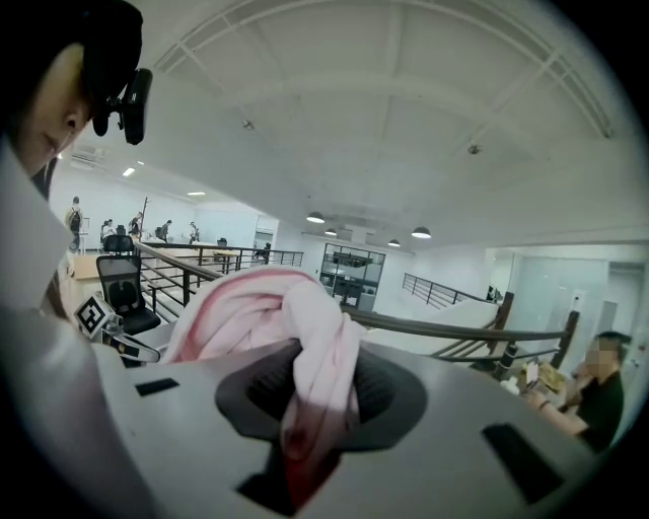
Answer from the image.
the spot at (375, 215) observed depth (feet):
17.1
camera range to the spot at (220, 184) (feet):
8.0
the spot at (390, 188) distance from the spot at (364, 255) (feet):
13.2
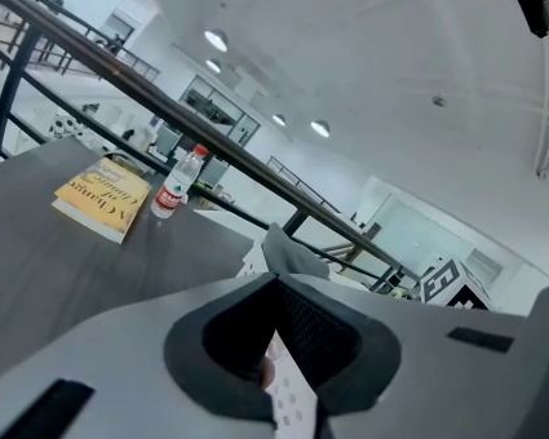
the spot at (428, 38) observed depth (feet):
4.9
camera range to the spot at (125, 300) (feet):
0.9
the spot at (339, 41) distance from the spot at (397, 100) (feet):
5.1
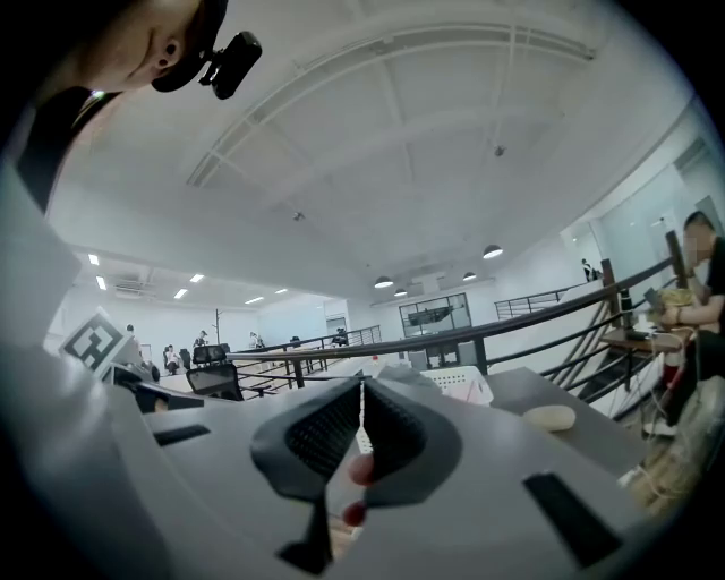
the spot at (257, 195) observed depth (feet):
7.9
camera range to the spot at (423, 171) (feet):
8.7
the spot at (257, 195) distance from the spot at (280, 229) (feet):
2.5
